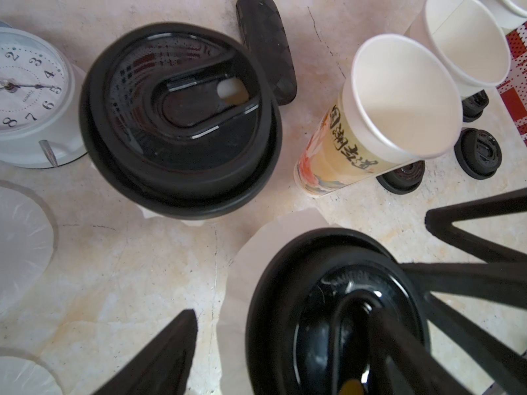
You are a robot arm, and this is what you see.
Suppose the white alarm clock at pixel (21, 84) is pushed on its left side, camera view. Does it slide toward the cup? yes
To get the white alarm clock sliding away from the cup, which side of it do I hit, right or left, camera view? right
